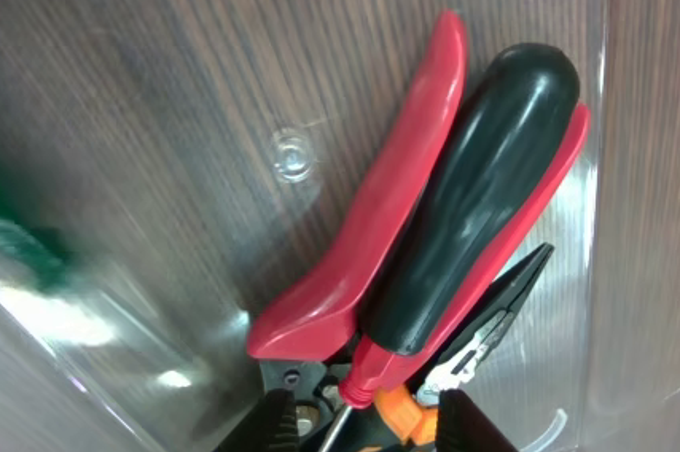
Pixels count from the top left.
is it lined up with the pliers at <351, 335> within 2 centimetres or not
yes

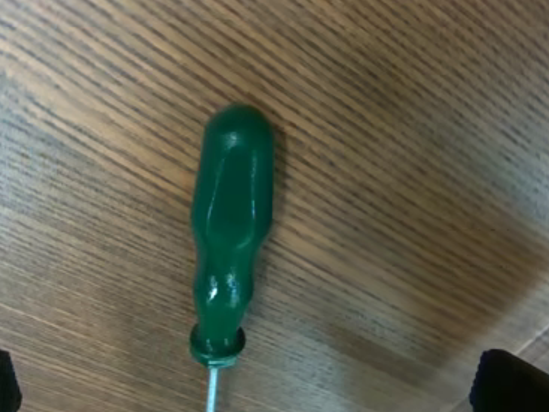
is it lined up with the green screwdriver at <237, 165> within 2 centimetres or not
no

